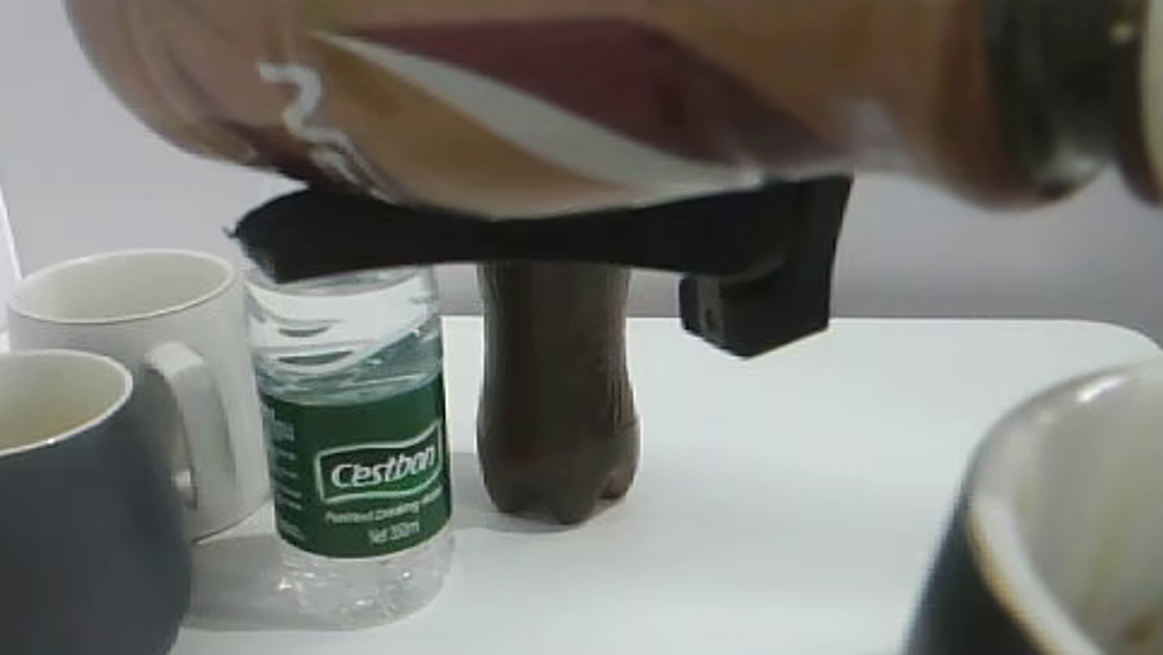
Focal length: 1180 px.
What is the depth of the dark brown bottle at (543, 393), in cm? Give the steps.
Actual size: about 5.3 cm
Edge pixels: (482, 393), (632, 393)
Size in pixels = 632 - 482 = 150 px
Depth = focal length * actual size / size in pixels = 1180 * 5.3 / 150 = 41.7 cm
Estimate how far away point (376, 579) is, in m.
0.371
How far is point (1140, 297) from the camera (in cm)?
61.2
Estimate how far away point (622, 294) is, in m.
0.406
